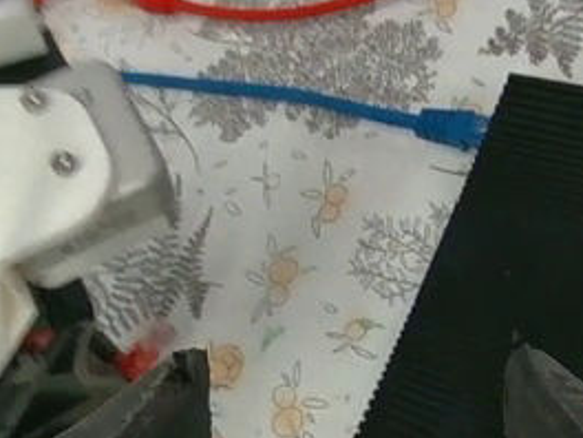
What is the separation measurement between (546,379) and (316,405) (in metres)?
0.23

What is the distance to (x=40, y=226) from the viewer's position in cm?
21.7

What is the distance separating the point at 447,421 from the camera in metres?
0.29

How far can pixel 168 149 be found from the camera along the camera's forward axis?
43.7 cm

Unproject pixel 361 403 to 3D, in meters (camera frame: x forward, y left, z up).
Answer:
(0.340, -0.025, -0.066)

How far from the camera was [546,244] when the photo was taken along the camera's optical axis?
0.30 meters

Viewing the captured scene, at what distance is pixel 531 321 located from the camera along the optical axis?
0.29 meters

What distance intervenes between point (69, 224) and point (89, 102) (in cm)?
3.0

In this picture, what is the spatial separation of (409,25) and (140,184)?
210mm

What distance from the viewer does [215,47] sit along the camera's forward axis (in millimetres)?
449

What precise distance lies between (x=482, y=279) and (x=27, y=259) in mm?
151

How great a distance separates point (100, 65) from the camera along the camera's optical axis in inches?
9.12

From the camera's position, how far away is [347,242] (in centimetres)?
37.1

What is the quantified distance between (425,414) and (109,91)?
0.14m

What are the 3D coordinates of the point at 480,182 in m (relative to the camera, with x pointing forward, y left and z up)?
(0.323, -0.065, 0.012)

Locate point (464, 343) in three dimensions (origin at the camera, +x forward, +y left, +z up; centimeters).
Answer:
(30.3, -5.6, -4.0)

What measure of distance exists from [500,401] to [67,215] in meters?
0.15

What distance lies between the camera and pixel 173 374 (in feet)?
0.44
